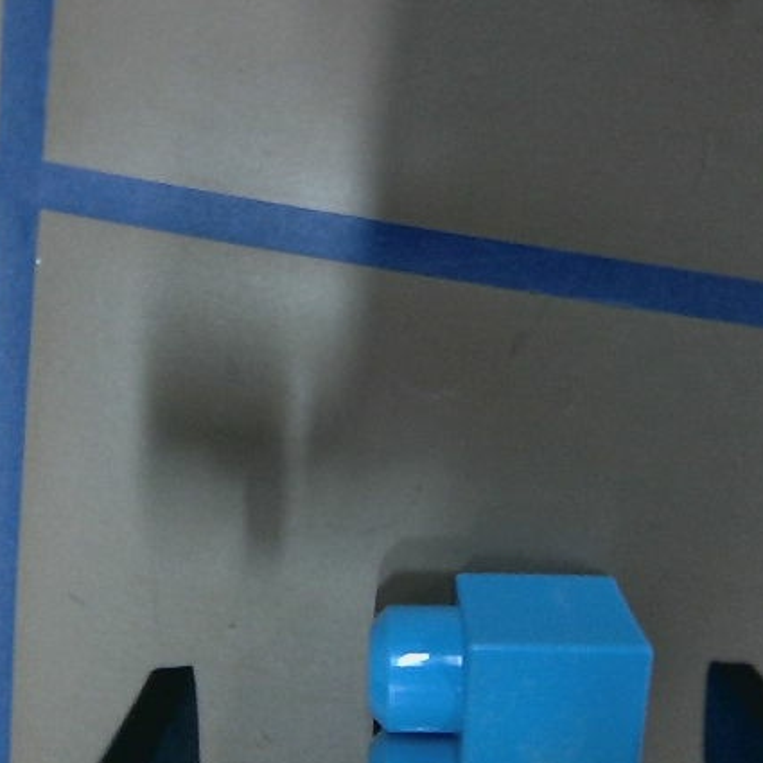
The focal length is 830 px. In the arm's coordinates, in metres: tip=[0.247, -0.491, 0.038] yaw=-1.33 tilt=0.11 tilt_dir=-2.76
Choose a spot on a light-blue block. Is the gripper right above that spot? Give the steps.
Light-blue block: pixel (539, 683)
Spot straight below the gripper: (447, 620)
Error right in the picture ≈ 0.019 m
Error up in the picture ≈ -0.010 m
Picture right, in the arm's axes = (cos(yaw), sin(yaw)) = (cos(-1.33), sin(-1.33)) = (0.238, -0.971)
Picture up, in the arm's axes = (-sin(yaw), cos(yaw)) = (0.971, 0.238)
Move = error right × picture right + error up × picture up = 0.019 × (0.238, -0.971) + (-0.010) × (0.971, 0.238) = (-0.005, -0.021) m
Target = tip + move = (0.247, -0.491) + (-0.005, -0.021) = (0.242, -0.512) m
Length of the move = √((-0.005)² + (-0.021)²) = 0.022 m
Lined up (within 0.02 m)? 0.022 ≥ 0.02, so no
